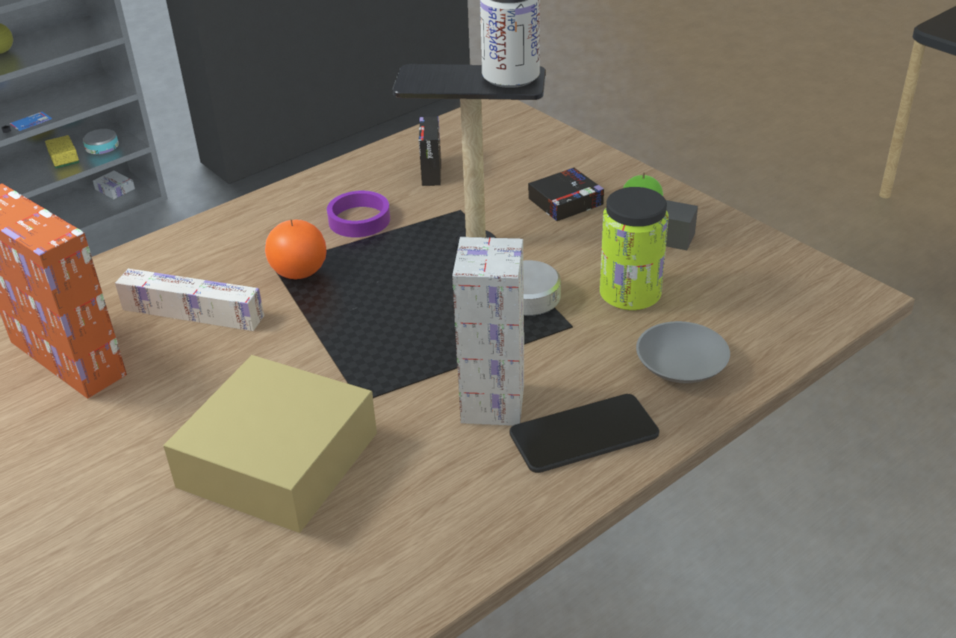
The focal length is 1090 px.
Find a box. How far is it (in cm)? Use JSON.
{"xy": [54, 296], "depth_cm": 123.1}
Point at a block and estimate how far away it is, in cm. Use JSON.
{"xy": [680, 224], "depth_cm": 151.4}
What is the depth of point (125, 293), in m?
1.444
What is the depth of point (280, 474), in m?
1.123
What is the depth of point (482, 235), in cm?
154.0
